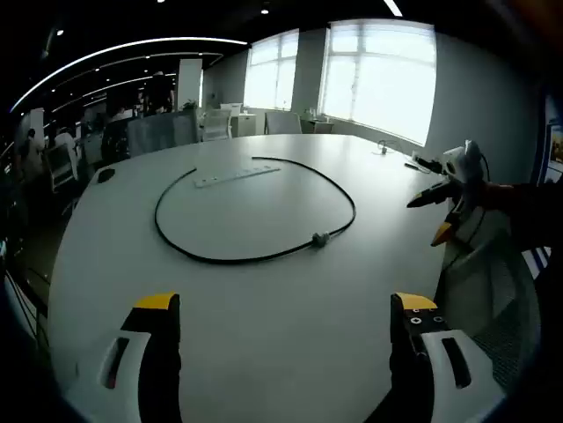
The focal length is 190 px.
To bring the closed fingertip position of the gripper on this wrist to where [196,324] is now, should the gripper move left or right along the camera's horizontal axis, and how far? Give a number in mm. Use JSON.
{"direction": "left", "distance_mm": 111}

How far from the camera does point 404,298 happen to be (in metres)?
0.089

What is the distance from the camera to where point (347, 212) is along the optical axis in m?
0.439

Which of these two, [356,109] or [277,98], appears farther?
[277,98]

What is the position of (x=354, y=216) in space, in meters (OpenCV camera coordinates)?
(0.166, 0.008, 0.419)

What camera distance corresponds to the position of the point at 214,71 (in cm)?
487.2

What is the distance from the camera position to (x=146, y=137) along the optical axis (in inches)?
29.93

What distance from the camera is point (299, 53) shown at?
2532mm

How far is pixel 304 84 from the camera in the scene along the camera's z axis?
2.757 meters

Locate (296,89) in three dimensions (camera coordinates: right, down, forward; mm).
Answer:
(226, -2303, 2925)

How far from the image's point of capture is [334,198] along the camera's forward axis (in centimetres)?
49.4

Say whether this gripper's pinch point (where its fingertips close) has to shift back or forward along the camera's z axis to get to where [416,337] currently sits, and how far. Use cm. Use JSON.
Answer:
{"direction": "back", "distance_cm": 6.3}

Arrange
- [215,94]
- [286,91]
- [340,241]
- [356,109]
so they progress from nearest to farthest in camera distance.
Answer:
[340,241] → [356,109] → [286,91] → [215,94]

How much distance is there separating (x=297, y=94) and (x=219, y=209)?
339.1 centimetres

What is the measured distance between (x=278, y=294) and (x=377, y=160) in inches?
41.69

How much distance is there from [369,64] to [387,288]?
290.8 cm

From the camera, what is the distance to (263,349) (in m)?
0.168

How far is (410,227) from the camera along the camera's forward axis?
0.409 meters

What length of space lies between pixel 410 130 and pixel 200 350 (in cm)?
265.8

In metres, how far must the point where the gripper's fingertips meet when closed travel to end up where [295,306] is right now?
0.125

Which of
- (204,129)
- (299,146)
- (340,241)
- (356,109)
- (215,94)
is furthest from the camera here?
(215,94)

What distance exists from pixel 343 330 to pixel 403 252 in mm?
231

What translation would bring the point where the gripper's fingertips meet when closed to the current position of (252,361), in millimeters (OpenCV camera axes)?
(-38, 103, 37)

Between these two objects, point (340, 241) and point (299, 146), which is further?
point (299, 146)

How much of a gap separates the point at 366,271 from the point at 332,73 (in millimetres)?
3190

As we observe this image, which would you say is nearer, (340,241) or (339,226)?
(340,241)

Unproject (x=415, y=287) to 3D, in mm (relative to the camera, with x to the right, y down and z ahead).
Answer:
(230, 131, 249)
